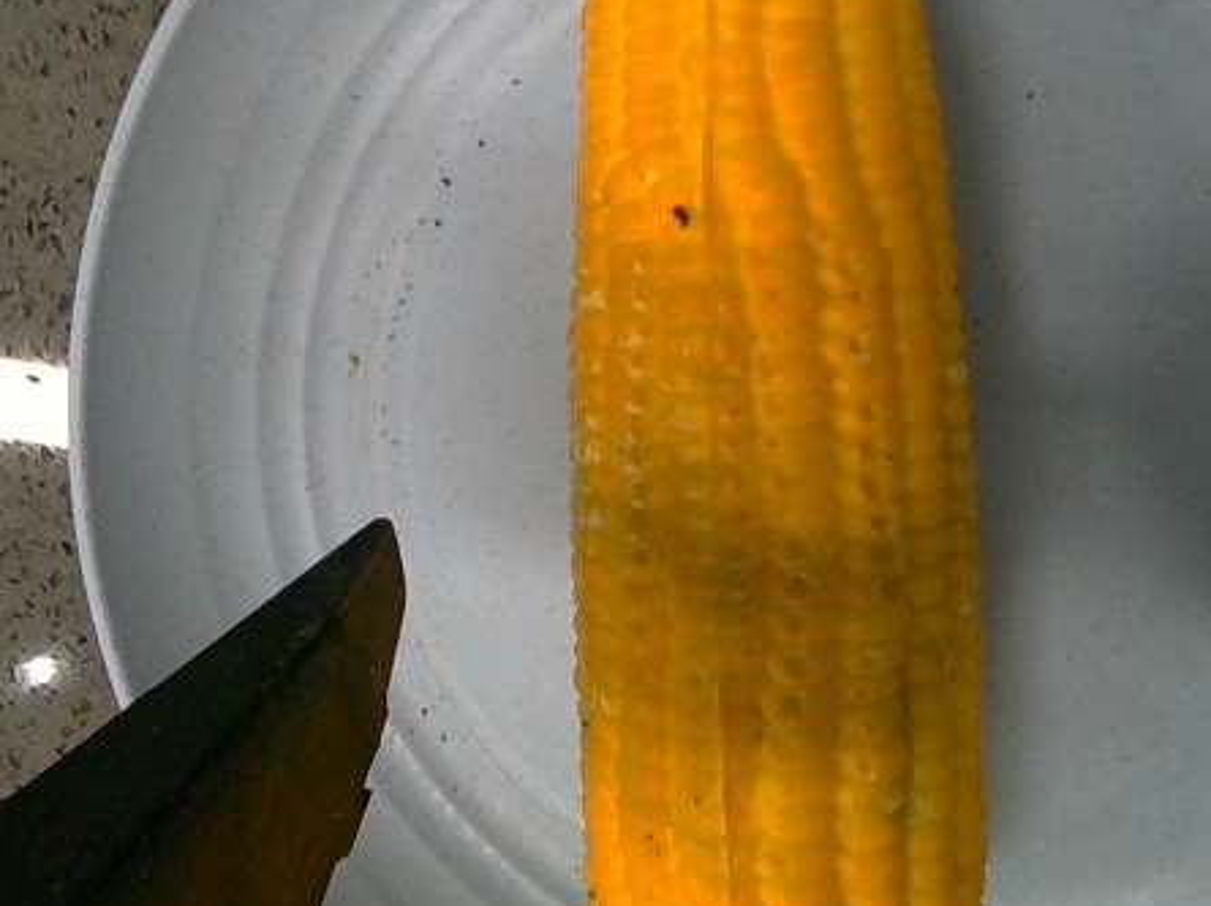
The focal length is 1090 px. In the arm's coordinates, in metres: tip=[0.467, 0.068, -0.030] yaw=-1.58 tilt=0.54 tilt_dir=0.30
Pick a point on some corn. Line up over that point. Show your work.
Corn: pixel (774, 496)
Spot straight below the gripper: (837, 520)
Offset right in the image ≈ -0.007 m
Offset up in the image ≈ 0.003 m
Image right, in the arm's axes = (cos(yaw), sin(yaw)) = (cos(-1.58), sin(-1.58)) = (-0.009, -1.000)
Image up, in the arm's axes = (-sin(yaw), cos(yaw)) = (1.000, -0.009)
Move = offset right × image right + offset up × image up = -0.007 × (-0.009, -1.000) + 0.003 × (1.000, -0.009) = (0.003, 0.007) m
Target = tip + move = (0.467, 0.068) + (0.003, 0.007) = (0.470, 0.075) m
Distance to move = √(0.003² + 0.007²) = 0.008 m
Lined up before the move (within 0.02 m)? 0.008 < 0.02, so yes
